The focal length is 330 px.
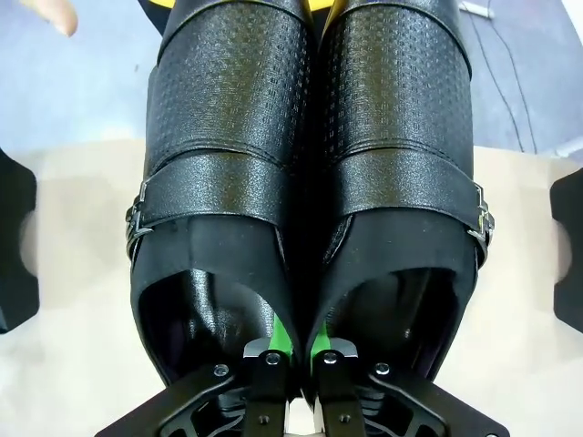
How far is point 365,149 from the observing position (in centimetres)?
10.6

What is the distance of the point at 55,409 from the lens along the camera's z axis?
28.3 centimetres

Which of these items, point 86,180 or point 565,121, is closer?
point 86,180

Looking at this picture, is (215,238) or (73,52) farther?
(73,52)

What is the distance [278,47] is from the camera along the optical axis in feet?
0.375

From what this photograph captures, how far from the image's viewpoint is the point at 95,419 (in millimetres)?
283

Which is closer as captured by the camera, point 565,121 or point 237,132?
point 237,132

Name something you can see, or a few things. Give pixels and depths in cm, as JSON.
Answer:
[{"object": "near-black textured leather buckle shoes", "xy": [241, 109], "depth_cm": 10.8}]

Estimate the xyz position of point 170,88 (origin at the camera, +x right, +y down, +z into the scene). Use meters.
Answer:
(-0.047, -0.053, 0.115)

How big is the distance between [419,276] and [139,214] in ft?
0.357

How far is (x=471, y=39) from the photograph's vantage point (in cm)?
114.1

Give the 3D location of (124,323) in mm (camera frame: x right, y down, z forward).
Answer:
(-170, 100, 294)

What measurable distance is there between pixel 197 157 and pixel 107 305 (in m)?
0.270

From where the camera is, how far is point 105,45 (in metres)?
1.224

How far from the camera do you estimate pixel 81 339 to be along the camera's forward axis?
292mm

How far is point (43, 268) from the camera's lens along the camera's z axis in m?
0.299

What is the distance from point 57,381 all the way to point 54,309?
91 millimetres

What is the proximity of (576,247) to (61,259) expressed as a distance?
0.570m
